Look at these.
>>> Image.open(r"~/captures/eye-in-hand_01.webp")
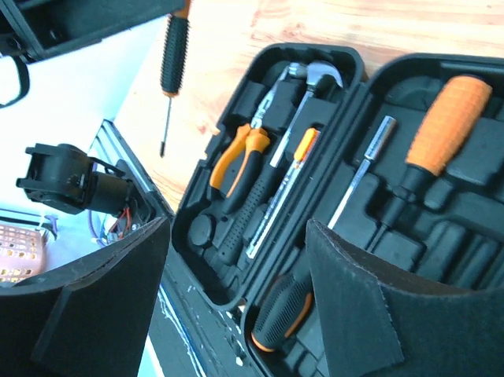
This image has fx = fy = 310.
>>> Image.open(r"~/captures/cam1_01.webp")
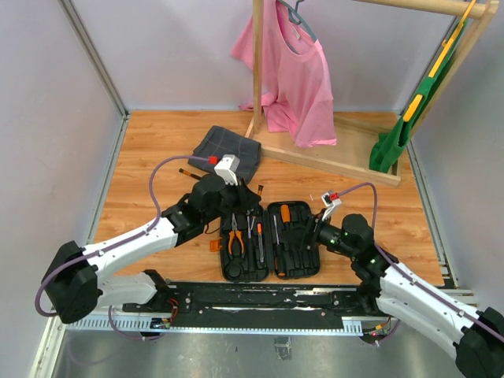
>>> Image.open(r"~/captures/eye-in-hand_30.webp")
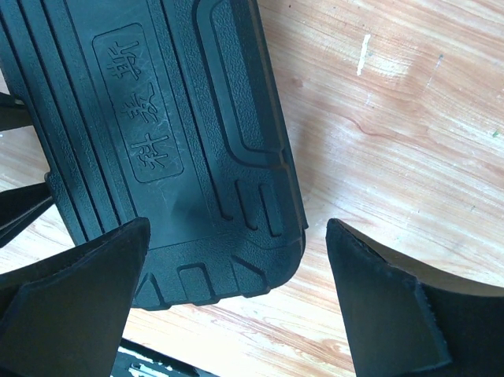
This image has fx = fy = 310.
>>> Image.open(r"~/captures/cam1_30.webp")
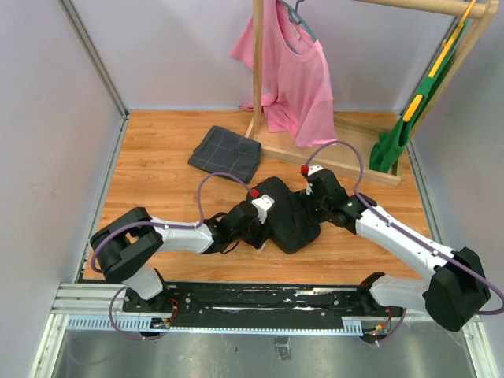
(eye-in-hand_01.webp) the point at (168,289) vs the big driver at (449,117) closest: the big driver at (449,117)
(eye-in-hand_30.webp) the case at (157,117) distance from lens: 153 millimetres
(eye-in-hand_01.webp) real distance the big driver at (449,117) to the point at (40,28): 234 millimetres
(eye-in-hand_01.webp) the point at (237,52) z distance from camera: 421 millimetres
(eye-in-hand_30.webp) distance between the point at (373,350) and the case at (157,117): 134 millimetres
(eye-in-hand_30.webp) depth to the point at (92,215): 176 millimetres
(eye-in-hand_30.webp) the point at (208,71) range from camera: 139 millimetres
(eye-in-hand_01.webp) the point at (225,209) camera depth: 308 millimetres
